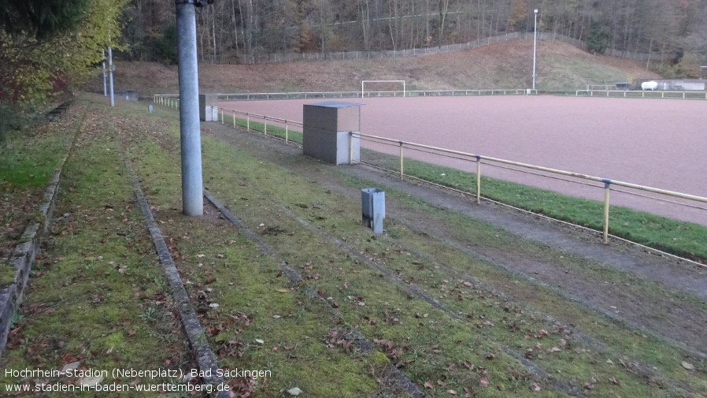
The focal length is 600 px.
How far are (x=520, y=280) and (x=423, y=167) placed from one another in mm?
9588

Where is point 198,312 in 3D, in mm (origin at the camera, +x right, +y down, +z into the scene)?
(-1381, 1012, 5387)

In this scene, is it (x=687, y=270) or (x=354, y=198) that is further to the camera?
(x=354, y=198)

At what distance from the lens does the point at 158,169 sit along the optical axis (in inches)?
543

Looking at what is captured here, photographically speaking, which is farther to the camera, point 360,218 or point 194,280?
point 360,218

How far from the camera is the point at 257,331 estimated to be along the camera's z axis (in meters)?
5.05

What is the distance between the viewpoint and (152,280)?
606 centimetres

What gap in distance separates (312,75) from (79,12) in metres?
66.6

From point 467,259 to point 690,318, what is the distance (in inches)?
107

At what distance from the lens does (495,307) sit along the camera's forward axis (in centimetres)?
627

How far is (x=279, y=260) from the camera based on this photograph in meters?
7.24

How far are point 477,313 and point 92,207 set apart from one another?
6167mm

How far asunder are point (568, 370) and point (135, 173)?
10.3m

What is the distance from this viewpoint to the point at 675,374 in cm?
507

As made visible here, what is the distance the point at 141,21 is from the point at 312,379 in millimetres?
76264

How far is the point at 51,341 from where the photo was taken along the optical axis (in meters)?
4.59

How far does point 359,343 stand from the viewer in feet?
16.1

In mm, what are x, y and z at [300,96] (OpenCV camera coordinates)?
(-5927, -11415, 67312)

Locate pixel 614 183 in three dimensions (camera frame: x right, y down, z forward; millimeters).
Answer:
(4027, -243, 9312)

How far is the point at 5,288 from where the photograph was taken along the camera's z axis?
5020 millimetres

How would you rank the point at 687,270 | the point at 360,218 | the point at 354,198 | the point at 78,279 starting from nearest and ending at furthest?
the point at 78,279, the point at 687,270, the point at 360,218, the point at 354,198

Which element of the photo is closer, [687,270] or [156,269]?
[156,269]

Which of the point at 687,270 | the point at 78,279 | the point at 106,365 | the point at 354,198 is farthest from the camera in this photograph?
the point at 354,198
